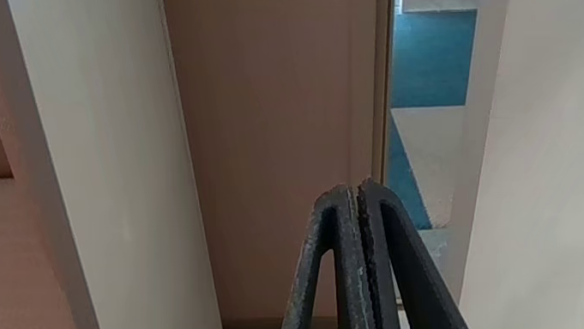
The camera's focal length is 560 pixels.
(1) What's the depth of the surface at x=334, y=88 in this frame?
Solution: ~87.5 cm
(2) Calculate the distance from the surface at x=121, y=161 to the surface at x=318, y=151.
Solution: ~46.8 cm
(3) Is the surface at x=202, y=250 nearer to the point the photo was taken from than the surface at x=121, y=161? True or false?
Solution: False
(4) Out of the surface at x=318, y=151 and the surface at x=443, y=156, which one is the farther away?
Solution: The surface at x=443, y=156
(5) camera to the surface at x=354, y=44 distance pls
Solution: ~83.1 cm
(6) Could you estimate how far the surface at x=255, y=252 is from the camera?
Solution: ~101.5 cm
